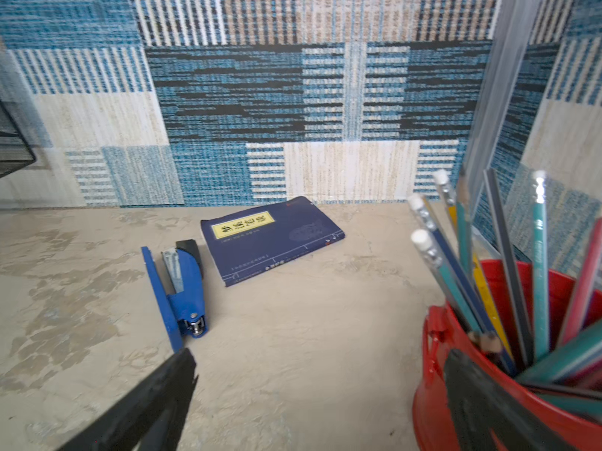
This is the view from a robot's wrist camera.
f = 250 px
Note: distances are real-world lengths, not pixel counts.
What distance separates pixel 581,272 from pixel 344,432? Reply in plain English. Straight line: 18.2 centimetres.
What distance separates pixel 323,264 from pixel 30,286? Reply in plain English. Straight line: 36.6 centimetres.
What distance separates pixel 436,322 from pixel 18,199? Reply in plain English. Straight line: 76.5 centimetres.
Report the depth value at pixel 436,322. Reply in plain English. Pixel 436,322 sits about 14.0 centimetres away.
